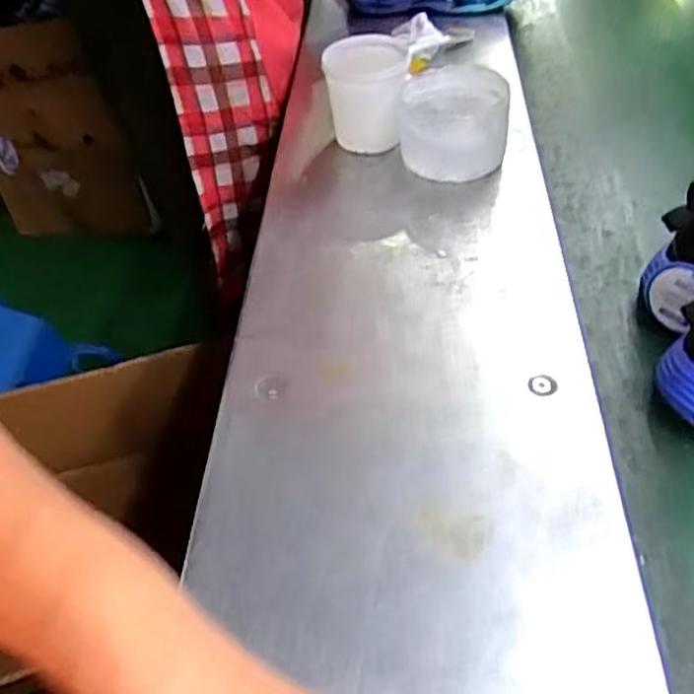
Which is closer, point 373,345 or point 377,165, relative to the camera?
point 373,345

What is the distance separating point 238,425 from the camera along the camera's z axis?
0.452 meters

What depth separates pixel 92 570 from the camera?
199mm

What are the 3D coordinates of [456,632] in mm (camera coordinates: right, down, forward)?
(54, 139, 347)

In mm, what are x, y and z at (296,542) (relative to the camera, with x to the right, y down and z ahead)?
(-28, 107, 390)

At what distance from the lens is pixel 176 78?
721mm

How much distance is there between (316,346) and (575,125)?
1.293 ft

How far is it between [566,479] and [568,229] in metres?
0.254

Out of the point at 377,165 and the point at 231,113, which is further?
the point at 231,113

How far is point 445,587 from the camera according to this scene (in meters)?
0.364

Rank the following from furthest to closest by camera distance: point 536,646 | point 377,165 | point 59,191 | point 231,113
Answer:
1. point 59,191
2. point 231,113
3. point 377,165
4. point 536,646

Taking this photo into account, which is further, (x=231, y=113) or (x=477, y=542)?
(x=231, y=113)

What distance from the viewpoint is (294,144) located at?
0.683 metres

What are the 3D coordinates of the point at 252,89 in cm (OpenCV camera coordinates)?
(-10.1, -27.7, 76.5)

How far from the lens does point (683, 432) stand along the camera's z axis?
17.52 inches

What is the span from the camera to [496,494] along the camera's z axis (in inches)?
15.76

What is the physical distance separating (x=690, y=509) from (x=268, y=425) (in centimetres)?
25.5

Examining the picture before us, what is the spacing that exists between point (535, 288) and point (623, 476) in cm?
16.0

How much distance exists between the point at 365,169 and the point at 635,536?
1.293 feet

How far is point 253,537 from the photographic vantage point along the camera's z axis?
39.3 cm

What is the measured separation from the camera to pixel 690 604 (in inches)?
14.69

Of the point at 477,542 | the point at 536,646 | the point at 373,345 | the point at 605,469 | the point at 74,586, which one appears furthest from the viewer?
the point at 373,345

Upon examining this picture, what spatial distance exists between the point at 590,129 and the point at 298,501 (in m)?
0.496
